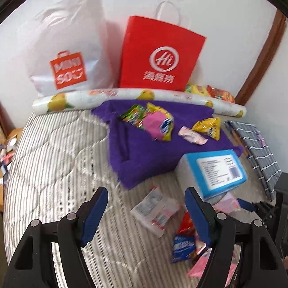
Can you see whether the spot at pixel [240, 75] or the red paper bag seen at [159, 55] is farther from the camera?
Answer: The spot at pixel [240, 75].
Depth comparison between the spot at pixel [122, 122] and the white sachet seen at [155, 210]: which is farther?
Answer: The spot at pixel [122, 122].
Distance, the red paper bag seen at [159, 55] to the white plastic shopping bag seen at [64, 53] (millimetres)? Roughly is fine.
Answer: 256 mm.
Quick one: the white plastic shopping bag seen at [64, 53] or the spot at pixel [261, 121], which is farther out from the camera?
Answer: The spot at pixel [261, 121].
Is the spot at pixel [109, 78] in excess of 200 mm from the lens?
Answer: Yes.
